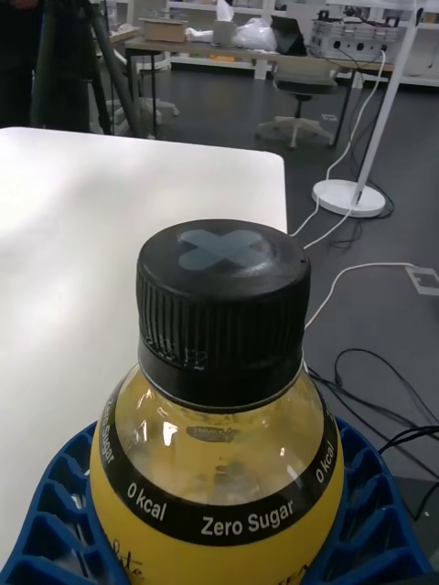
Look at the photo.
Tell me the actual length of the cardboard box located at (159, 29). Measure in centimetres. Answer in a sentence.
Along its longest axis, the cardboard box located at (159, 29) measures 24.9 centimetres.
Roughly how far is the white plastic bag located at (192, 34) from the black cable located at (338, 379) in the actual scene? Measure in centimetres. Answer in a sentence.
The straight-line distance between the white plastic bag located at (192, 34) and the black cable located at (338, 379) is 230.1 centimetres.
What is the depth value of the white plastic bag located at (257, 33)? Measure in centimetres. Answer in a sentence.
The distance from the camera to the white plastic bag located at (257, 33) is 214.4 centimetres.
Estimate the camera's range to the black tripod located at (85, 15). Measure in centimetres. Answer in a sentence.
The camera is separated from the black tripod located at (85, 15) by 112.4 centimetres.
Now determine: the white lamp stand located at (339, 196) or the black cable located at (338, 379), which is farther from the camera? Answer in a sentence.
Of the white lamp stand located at (339, 196) and the black cable located at (338, 379), the one farther from the camera is the white lamp stand.
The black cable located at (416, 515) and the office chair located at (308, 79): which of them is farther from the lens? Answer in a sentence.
As for the black cable located at (416, 515) and the office chair located at (308, 79), the farther away is the office chair.
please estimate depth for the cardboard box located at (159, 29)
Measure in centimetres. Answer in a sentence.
The camera sees the cardboard box located at (159, 29) at a depth of 218.0 centimetres.
